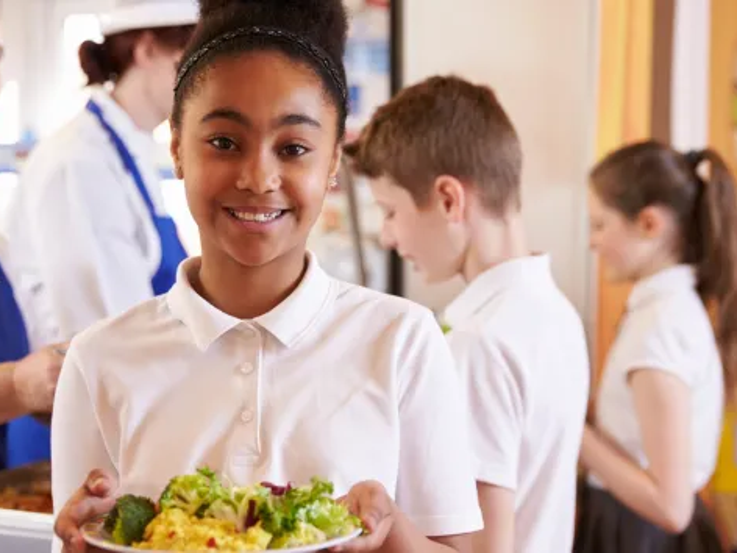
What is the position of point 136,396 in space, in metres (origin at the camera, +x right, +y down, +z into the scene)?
(-0.20, 0.10, 1.02)

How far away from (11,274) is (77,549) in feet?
3.59

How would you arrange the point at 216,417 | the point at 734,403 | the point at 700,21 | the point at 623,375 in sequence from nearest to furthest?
the point at 216,417
the point at 623,375
the point at 734,403
the point at 700,21

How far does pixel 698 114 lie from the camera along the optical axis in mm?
3866

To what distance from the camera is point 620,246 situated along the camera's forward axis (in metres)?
2.47

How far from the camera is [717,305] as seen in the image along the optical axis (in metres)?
2.52

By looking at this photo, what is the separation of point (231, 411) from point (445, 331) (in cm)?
49

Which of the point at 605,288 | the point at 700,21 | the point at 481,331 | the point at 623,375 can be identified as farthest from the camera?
the point at 700,21

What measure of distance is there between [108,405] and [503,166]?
672 millimetres

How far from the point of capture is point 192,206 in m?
1.00

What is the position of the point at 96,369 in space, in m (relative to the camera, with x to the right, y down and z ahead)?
(-0.24, 0.08, 1.03)

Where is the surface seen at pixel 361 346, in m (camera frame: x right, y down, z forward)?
(-0.01, 0.06, 1.04)

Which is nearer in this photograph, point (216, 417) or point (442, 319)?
point (216, 417)

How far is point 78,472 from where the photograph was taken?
1.03 metres

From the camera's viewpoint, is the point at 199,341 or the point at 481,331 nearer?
the point at 199,341

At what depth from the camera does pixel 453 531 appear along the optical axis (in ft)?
3.38

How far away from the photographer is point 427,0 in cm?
337

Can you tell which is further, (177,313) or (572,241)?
(572,241)

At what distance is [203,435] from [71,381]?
0.43 ft

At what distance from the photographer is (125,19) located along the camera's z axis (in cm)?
196

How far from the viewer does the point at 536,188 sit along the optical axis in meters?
3.36

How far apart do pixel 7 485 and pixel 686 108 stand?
2776 millimetres

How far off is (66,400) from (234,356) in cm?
15
